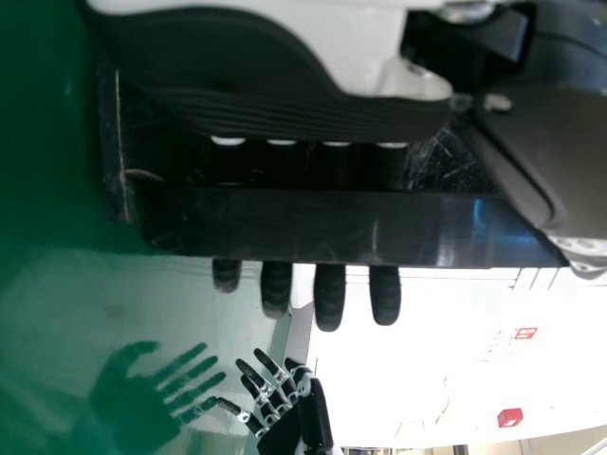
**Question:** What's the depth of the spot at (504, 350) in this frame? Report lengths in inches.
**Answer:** Depth: 41.0 inches.

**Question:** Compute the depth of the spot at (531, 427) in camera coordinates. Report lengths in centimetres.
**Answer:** It's about 121.8 centimetres away.

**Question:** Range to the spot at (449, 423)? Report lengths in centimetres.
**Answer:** Roughly 121.7 centimetres from the viewpoint.

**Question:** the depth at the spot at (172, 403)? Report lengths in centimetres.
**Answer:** Somewhere near 26.1 centimetres.

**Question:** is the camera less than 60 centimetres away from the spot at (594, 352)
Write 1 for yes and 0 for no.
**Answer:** 0

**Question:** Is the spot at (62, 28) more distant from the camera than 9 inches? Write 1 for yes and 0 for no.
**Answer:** 0

